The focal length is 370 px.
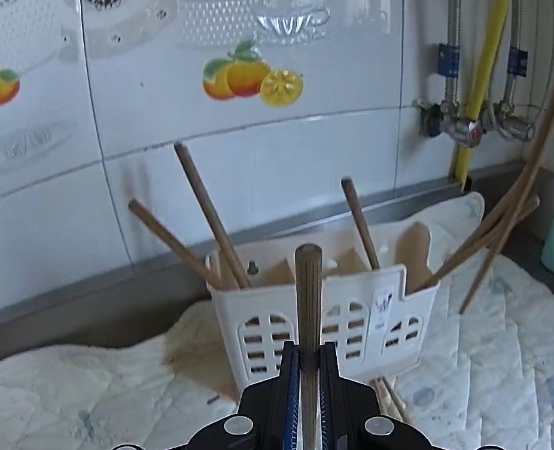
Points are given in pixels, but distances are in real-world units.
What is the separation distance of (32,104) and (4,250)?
0.446 feet

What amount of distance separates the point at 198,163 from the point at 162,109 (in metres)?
0.063

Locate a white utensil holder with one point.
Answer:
(326,316)

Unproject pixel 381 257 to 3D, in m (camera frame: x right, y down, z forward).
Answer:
(0.098, 0.030, 0.335)

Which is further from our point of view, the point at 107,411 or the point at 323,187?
the point at 323,187

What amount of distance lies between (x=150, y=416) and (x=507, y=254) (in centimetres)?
55.8

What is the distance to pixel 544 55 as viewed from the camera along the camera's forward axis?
1.515 ft

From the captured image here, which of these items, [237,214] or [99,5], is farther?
[237,214]

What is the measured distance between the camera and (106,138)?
28.9cm

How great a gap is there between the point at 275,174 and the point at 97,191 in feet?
0.584

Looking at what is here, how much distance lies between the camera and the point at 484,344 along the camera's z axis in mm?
350

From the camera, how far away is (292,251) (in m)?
0.315

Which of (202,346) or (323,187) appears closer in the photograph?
(202,346)

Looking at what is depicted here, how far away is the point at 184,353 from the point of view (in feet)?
1.205

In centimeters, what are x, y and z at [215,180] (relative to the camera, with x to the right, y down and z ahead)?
(-6.0, -4.4, 35.3)

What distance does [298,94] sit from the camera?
0.352 meters

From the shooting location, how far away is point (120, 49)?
263 millimetres

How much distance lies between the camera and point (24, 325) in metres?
0.289
